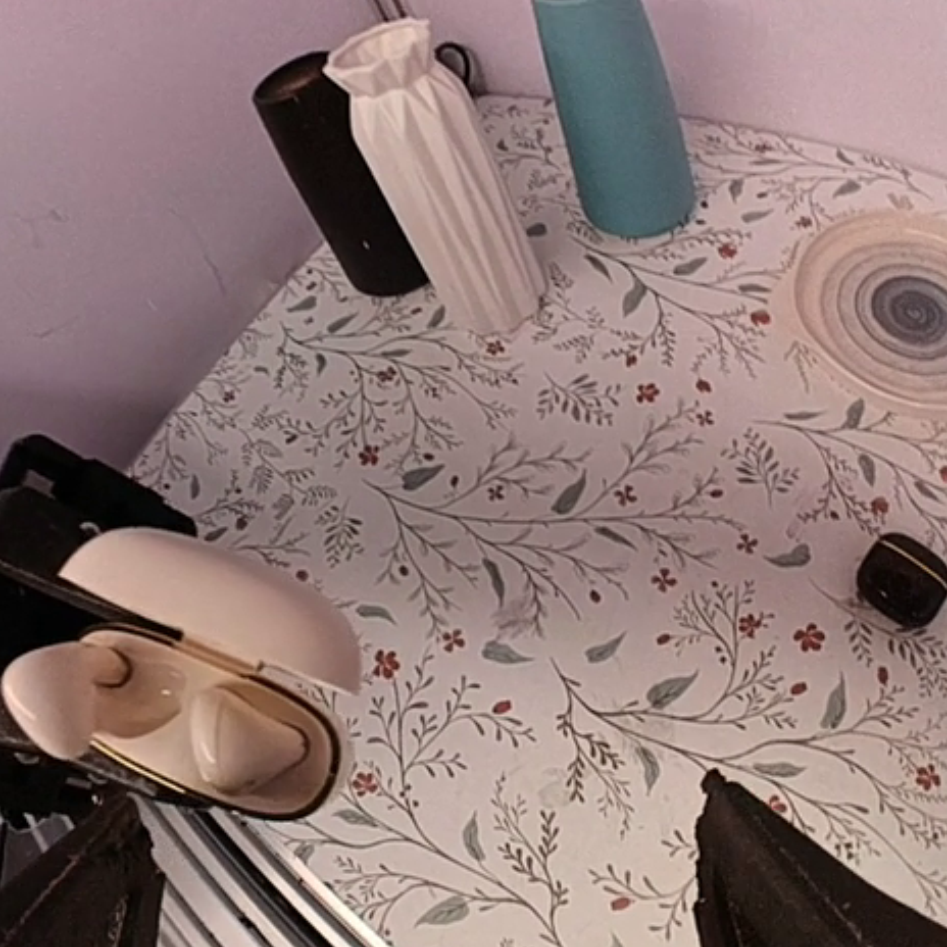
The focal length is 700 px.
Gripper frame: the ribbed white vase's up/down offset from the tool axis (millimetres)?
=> up 110
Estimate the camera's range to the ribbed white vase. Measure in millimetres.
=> 386
